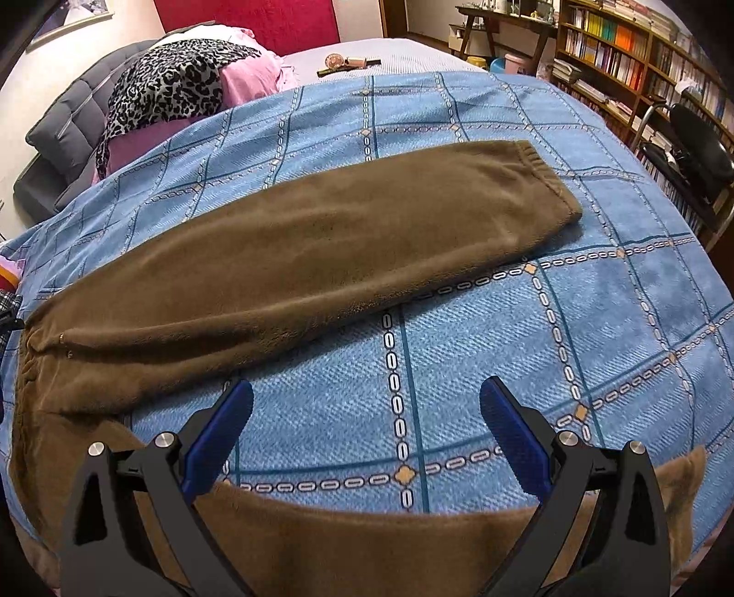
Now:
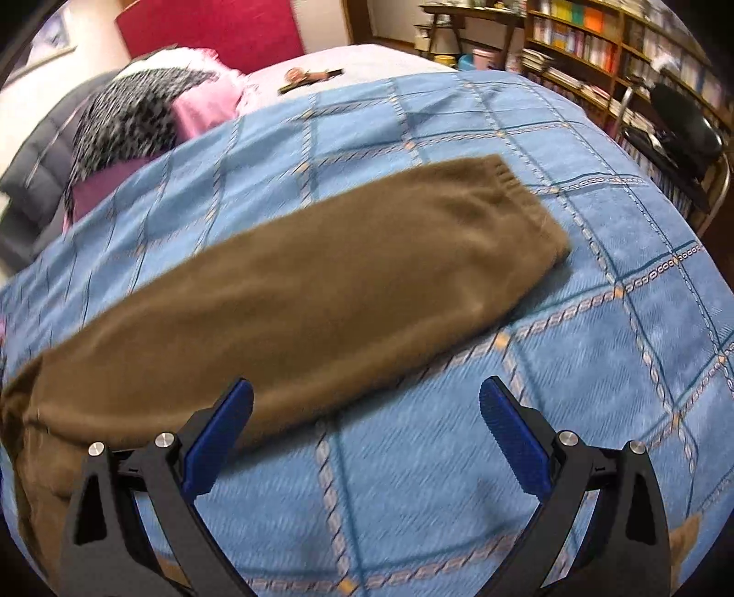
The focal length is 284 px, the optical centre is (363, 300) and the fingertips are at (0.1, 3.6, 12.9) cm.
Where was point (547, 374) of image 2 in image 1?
[565, 297]
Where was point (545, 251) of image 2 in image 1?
[562, 210]
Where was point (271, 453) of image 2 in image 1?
[338, 341]
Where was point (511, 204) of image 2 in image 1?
[536, 176]
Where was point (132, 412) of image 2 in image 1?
[184, 318]
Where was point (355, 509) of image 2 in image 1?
[418, 389]
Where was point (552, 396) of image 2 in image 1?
[571, 313]
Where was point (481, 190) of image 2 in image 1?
[513, 164]
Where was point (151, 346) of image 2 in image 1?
[215, 257]
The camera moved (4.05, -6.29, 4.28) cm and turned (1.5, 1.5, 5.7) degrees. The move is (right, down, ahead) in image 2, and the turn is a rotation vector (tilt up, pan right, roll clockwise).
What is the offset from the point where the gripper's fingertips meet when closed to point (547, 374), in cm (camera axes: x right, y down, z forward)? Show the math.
Same point in image 1: (565, 297)
Lens distortion: too large to triangulate
Estimated depth ≈ 15.3 cm
Right of the camera ≈ 12.1 cm
Down from the camera ≈ 4.9 cm
From the fingertips = (right, down, depth) - fingertips = (12.1, 4.9, 15.3) - (0.1, 3.6, 12.9) = (12.0, 1.3, 2.4) cm
Between the fingers? no
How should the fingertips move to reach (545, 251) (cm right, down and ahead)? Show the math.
Same point in image 1: (562, 210)
Lens distortion: too large to triangulate
Estimated depth ≈ 18.2 cm
Right of the camera ≈ 13.9 cm
Down from the camera ≈ -3.7 cm
From the fingertips = (right, down, depth) - fingertips = (13.9, -3.7, 18.2) - (0.1, 3.6, 12.9) = (13.8, -7.3, 5.3) cm
Between the fingers? no
